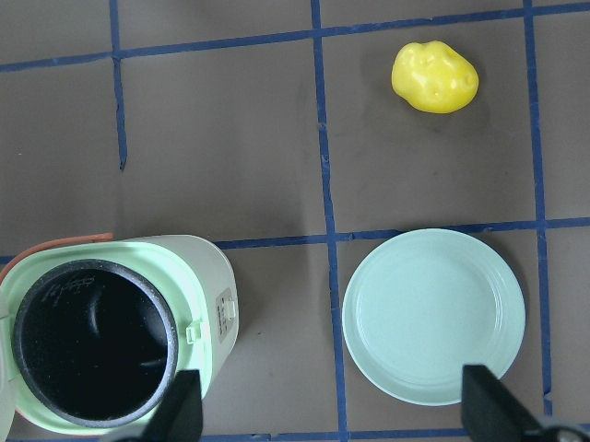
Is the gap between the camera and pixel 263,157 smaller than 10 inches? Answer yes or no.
No.
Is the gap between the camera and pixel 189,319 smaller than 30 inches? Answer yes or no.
Yes.
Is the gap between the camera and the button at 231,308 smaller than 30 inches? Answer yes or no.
Yes.
